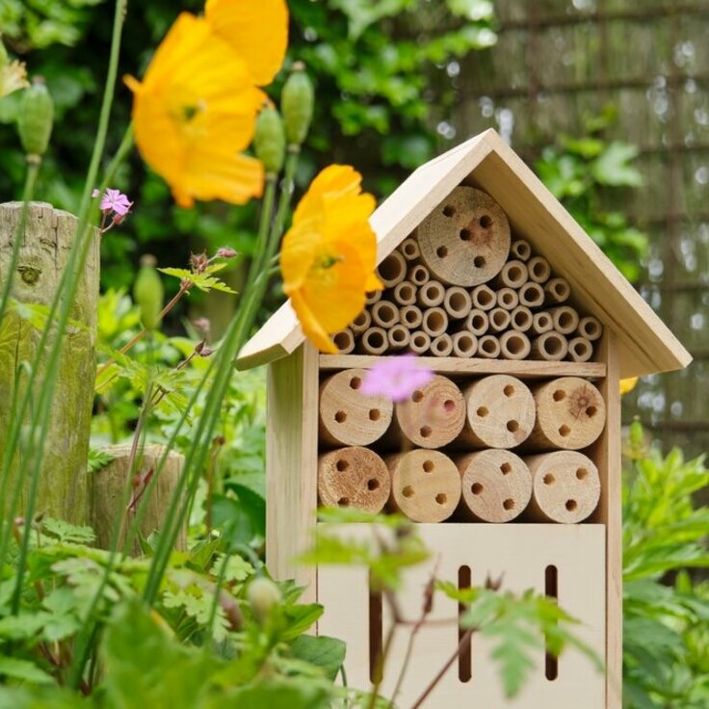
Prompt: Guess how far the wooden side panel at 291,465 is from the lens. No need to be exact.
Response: 81 cm.

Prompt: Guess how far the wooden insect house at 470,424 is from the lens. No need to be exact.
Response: 81 cm.

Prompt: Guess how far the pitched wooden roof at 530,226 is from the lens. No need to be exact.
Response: 83 cm.

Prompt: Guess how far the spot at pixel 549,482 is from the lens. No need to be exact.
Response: 82 cm.

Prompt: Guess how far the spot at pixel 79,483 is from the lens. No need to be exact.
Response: 76 cm.

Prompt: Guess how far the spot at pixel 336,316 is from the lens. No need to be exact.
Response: 59 cm.

